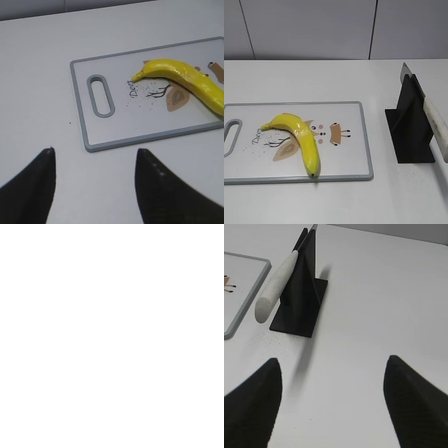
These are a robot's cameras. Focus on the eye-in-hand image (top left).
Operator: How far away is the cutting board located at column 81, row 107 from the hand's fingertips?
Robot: 31.3 cm.
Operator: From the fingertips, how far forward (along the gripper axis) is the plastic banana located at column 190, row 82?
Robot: 30.7 cm.
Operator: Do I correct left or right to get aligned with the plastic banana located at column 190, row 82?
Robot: Right.
